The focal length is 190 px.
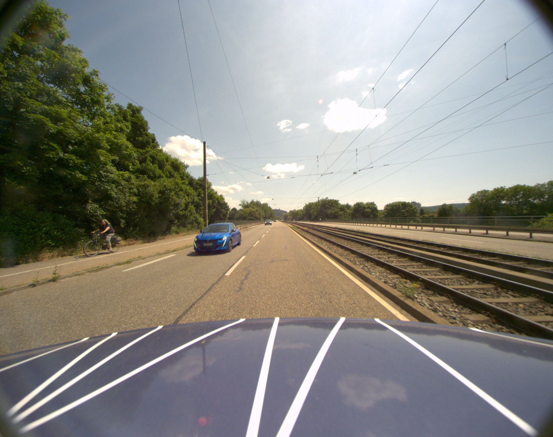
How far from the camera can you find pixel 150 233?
15.1 metres

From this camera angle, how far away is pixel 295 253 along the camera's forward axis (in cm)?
916

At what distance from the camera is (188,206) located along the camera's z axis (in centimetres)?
2043

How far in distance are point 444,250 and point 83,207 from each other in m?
18.4

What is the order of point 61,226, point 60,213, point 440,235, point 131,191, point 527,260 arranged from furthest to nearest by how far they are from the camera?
point 440,235, point 131,191, point 60,213, point 61,226, point 527,260

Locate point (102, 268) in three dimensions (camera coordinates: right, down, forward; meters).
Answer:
(-6.49, 1.75, 7.20)

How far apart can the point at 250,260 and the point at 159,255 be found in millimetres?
5002

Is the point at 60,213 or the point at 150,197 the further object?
the point at 150,197

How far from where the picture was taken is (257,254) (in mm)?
9333

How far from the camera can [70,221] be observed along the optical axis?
31.1 ft

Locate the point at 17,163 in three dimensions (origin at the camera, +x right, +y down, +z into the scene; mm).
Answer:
(-8822, -1936, 6578)

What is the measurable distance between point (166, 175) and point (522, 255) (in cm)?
2404

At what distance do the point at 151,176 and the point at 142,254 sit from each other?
7.64 m

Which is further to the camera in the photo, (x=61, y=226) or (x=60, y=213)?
(x=60, y=213)

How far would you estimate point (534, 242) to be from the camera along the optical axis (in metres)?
12.0

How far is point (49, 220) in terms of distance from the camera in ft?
28.0

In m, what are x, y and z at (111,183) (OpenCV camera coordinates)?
(-9.71, -2.15, 11.36)

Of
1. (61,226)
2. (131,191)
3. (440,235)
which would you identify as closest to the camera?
(61,226)

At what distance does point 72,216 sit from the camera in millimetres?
9450

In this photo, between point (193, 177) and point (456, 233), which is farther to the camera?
point (193, 177)

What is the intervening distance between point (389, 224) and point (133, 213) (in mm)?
30700

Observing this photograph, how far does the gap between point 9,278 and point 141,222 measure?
26.8 feet

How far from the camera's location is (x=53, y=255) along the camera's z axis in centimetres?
851
